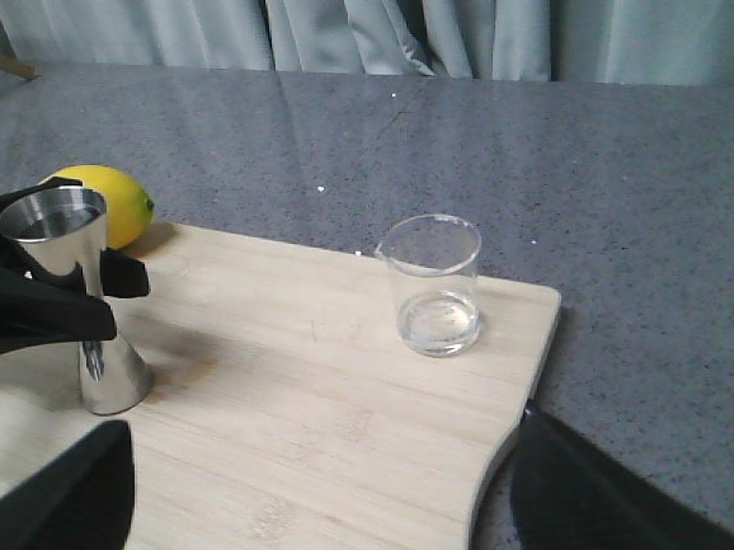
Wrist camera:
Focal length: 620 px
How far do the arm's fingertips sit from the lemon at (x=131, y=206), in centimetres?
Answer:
35.5 centimetres
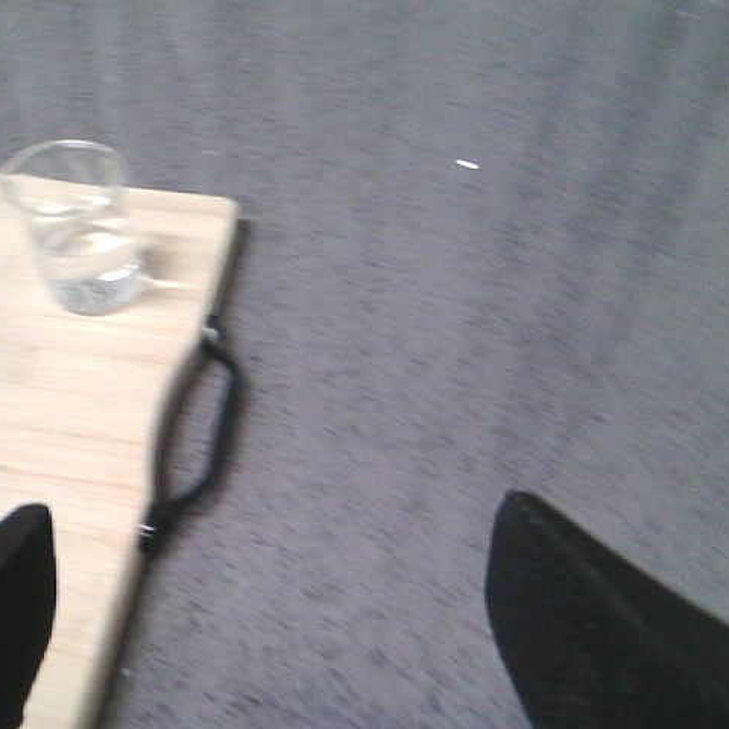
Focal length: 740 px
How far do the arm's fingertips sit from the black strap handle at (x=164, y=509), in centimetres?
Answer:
16.3 centimetres
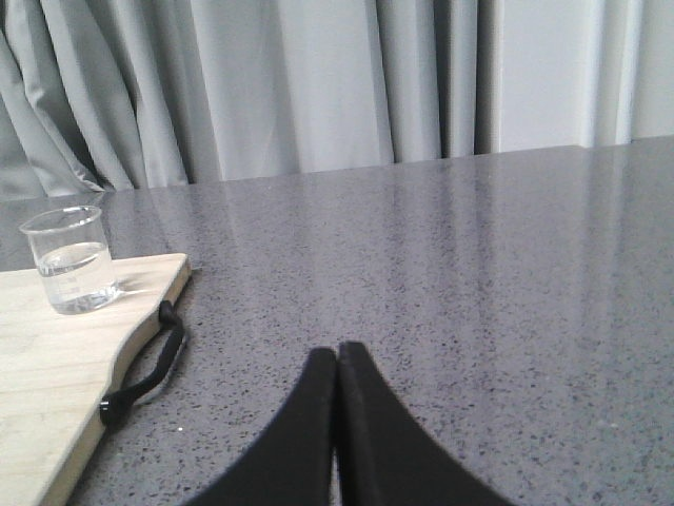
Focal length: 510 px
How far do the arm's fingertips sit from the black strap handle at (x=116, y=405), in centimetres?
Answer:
18.7 centimetres
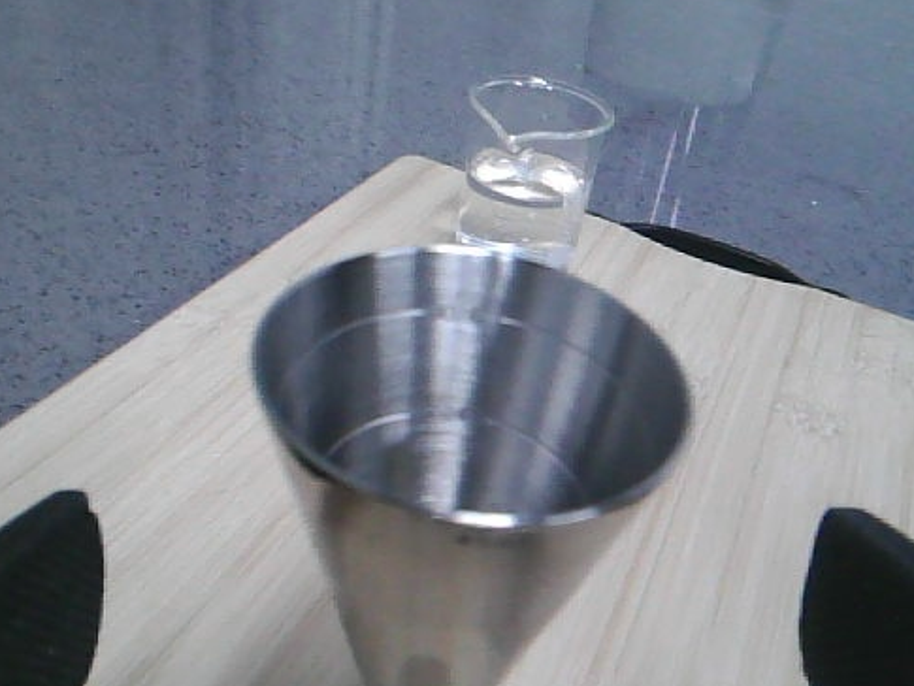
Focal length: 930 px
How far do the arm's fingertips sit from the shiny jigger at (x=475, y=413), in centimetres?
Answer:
2.2 centimetres
